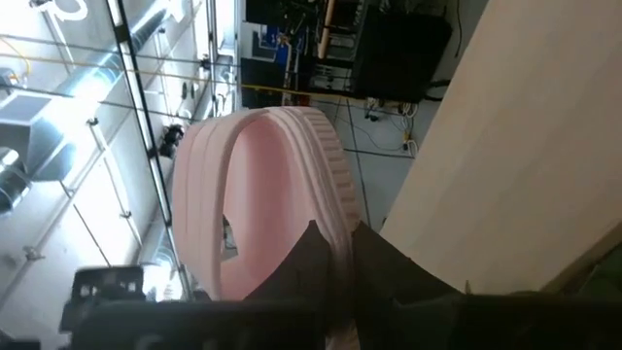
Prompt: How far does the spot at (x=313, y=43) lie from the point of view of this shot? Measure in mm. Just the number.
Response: 2890

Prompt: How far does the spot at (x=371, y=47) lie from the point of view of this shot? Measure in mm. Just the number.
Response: 2237

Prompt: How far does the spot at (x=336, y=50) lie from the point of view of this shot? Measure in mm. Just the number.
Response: 2777

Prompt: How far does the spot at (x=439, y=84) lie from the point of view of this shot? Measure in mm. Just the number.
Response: 1898

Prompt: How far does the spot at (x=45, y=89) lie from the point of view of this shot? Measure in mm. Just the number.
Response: 2470

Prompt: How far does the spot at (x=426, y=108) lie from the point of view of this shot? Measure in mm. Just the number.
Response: 2403

